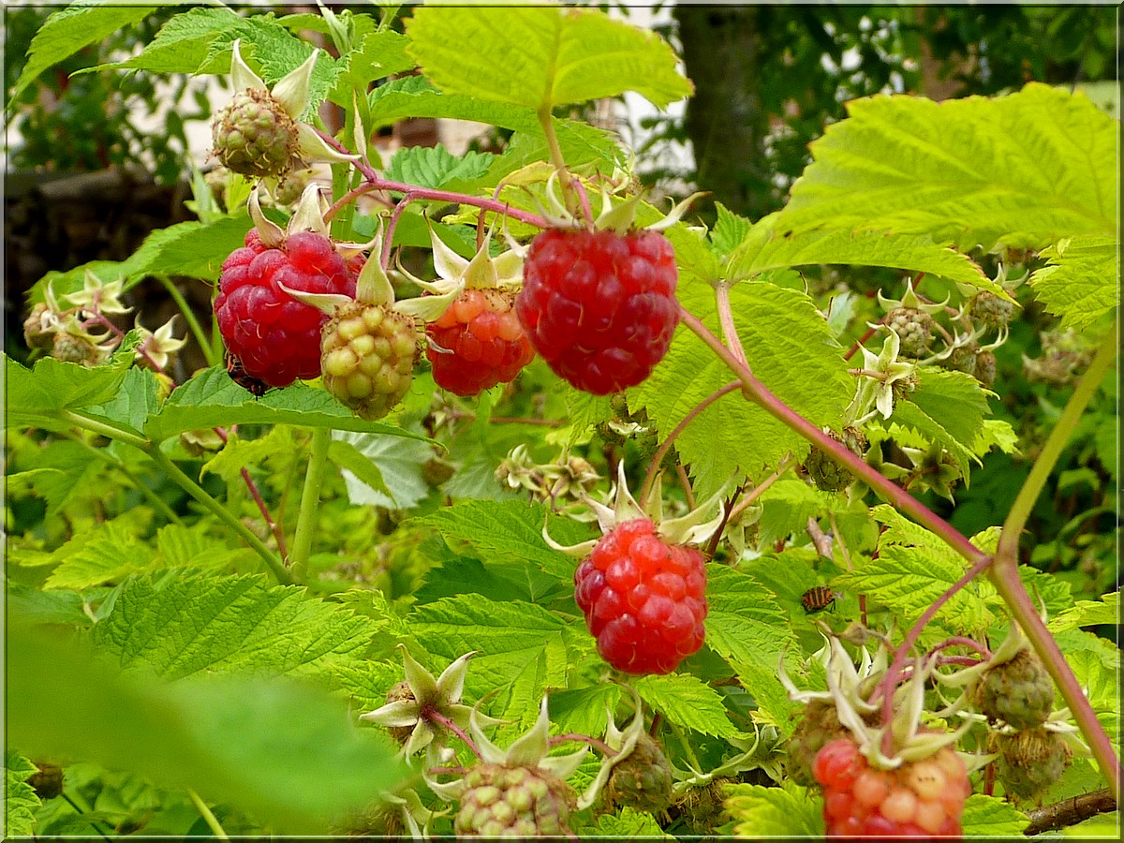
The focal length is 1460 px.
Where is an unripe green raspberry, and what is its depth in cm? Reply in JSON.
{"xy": [369, 358], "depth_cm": 18.6}
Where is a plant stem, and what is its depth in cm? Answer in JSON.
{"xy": [1053, 449], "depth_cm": 16.3}
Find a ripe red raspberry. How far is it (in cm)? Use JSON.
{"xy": [599, 304], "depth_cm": 16.9}
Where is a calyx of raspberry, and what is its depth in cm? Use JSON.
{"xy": [653, 512], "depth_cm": 20.1}
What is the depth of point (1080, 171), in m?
0.168
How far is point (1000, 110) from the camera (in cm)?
16.5
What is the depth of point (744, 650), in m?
0.213
